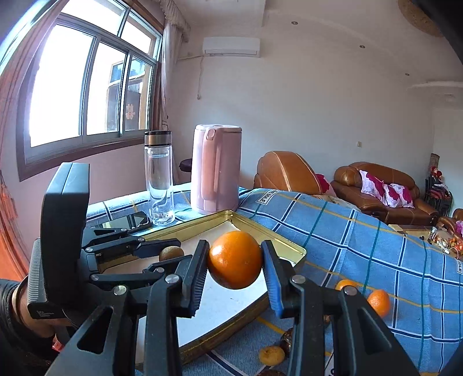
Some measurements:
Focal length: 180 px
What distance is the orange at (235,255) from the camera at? 98 mm
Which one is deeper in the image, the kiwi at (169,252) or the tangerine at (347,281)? The tangerine
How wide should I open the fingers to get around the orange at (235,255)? 34 mm
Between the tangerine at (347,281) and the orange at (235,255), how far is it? 227 mm
